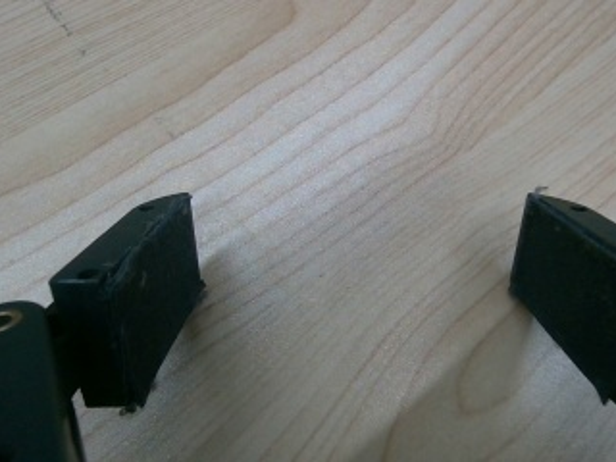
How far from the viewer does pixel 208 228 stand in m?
0.123

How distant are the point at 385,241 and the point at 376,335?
0.027 meters

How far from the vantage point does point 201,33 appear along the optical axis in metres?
0.149

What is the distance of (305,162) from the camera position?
0.130 metres

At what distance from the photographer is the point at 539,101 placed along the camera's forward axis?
0.137 m

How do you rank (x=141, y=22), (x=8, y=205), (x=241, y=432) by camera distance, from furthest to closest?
(x=141, y=22)
(x=8, y=205)
(x=241, y=432)

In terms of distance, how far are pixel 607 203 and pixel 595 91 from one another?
4.3cm

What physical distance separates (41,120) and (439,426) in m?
0.149

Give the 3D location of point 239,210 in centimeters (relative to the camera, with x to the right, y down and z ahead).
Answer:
(-2.0, -0.6, 12.5)

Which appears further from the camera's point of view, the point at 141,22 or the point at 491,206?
the point at 141,22

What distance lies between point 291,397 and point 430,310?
0.142ft

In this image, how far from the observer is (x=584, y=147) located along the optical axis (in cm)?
13.0

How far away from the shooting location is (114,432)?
10.5 cm

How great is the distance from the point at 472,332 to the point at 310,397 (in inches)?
1.83

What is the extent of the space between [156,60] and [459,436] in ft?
0.485

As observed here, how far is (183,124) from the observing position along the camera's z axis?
0.444ft

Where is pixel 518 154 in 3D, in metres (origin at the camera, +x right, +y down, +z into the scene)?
(0.067, -0.024, 0.129)

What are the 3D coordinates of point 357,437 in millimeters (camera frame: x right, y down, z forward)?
(12, 51, 102)

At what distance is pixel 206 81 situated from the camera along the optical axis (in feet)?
0.465

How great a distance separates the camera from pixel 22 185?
0.128 meters

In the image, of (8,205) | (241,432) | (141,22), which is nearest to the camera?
(241,432)

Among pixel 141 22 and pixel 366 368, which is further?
pixel 141 22

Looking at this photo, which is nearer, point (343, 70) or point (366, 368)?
point (366, 368)
